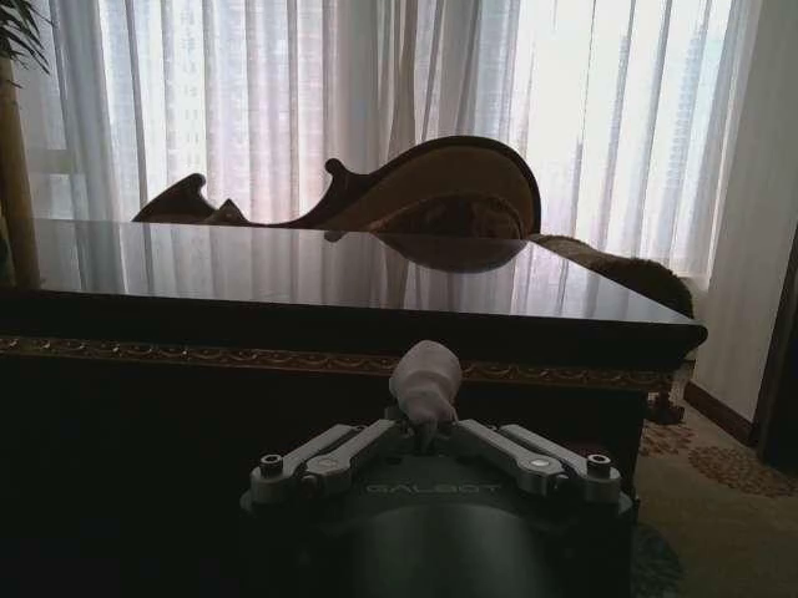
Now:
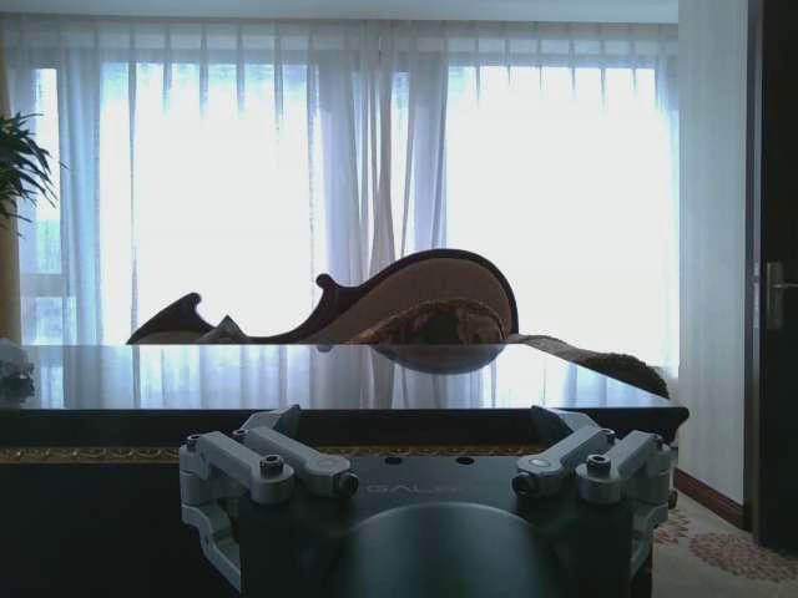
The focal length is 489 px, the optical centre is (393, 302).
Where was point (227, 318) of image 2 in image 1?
[228, 202]
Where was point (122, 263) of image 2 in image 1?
[128, 140]
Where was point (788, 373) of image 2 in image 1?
out of view
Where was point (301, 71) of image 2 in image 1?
out of view
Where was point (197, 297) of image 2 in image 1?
[201, 178]
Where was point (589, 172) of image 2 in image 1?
[643, 53]
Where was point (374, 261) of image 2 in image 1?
[393, 148]
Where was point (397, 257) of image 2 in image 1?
[415, 143]
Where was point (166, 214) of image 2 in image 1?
[171, 87]
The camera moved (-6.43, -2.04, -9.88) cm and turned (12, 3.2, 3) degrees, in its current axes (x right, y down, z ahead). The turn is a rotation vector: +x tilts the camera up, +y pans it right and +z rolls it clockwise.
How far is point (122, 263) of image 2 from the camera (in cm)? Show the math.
In image 1: (128, 140)
Lens distortion: small
Without the rotation = (128, 140) rotated by (-12, -3.2, -3) degrees = (99, 259)
Disparity in x = 99 − 122 = -23 px
Pixels from centre = 99 − 393 = -294 px
Depth = (focal length × move right − pixels from centre × move ahead) ÷ disparity = (489 × (-6.43) − (-294) × (-9.88)) ÷ (-23) = (-3144.27 − 2904.72) ÷ (-23) = -6048.99 ÷ (-23) = 263.0 cm
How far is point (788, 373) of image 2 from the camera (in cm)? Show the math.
In image 1: out of view, so can't triangulate
Estimated depth ≈ 164.7 cm
